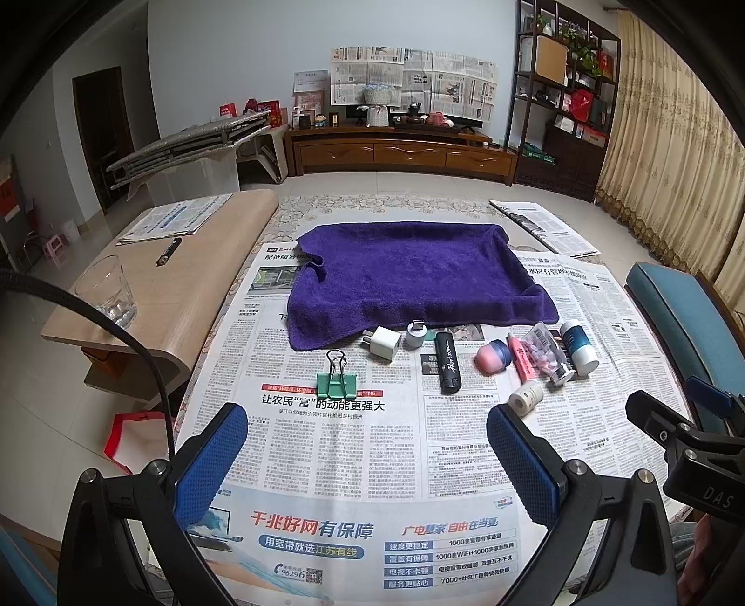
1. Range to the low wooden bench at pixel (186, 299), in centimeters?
34.4cm
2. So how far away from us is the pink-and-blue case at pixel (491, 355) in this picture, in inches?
12.2in
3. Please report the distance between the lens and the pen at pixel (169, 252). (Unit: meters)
0.412m
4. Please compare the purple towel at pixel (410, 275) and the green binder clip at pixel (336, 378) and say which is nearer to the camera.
the green binder clip
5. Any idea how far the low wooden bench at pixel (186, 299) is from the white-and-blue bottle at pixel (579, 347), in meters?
0.538m
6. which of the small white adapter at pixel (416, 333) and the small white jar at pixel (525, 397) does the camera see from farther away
the small white adapter
